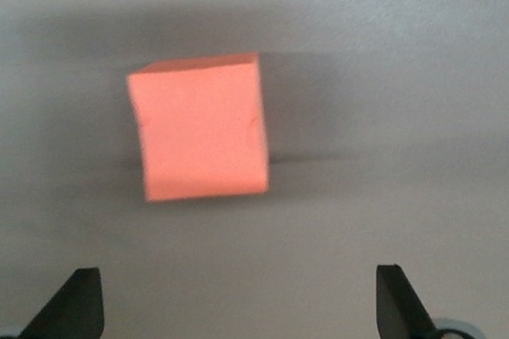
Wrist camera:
approach-axis distance from the gripper tips to the orange block:
7.0 cm
left-right and up-down from the tool axis to the orange block:
2.4 cm to the left, 5.1 cm up
